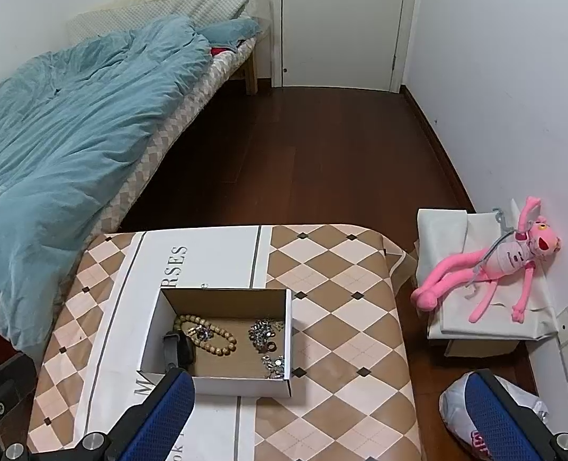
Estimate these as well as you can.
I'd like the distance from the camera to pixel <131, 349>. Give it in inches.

16.7 in

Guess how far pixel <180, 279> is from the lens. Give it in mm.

510 mm

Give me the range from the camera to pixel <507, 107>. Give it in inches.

33.4 in

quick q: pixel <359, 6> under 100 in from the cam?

Yes

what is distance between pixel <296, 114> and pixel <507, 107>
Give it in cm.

130.2 cm

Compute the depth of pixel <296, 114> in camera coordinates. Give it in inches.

76.3 in

